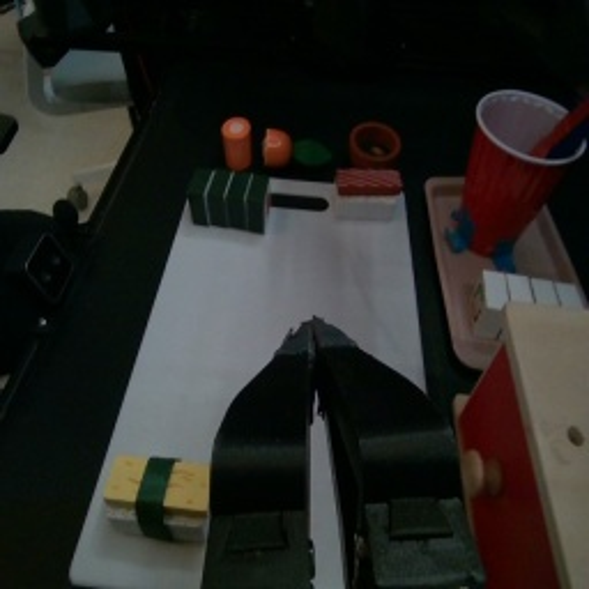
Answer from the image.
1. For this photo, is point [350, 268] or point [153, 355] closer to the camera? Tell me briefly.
Point [153, 355].
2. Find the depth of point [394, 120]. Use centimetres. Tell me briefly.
61.9 cm from the camera.
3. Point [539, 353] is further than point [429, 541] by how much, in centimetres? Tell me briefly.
Something like 17.7 cm.
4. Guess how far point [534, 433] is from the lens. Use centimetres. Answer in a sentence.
Its depth is about 21.9 cm.
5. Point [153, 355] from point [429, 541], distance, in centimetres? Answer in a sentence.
That's roughly 34.7 cm.
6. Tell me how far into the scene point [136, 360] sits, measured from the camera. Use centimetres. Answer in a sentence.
The camera is 36.6 cm from point [136, 360].
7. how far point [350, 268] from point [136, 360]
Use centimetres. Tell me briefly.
About 25.2 cm apart.
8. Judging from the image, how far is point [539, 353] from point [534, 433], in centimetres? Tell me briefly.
Approximately 4.7 cm.
